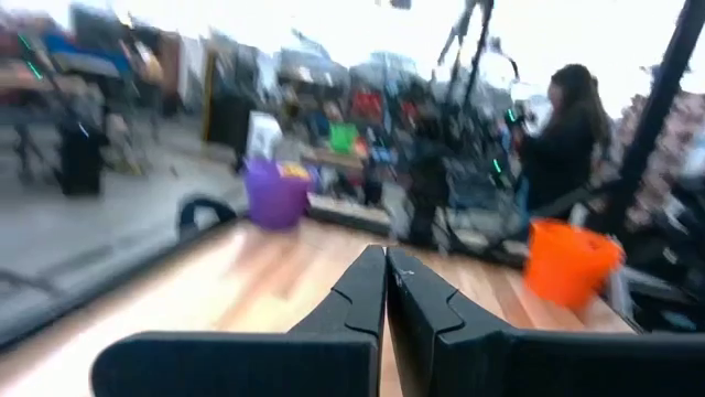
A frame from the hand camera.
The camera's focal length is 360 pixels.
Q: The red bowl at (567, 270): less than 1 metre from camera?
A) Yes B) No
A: A
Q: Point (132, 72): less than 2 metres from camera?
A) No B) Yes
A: A
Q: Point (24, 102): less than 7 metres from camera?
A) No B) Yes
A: B
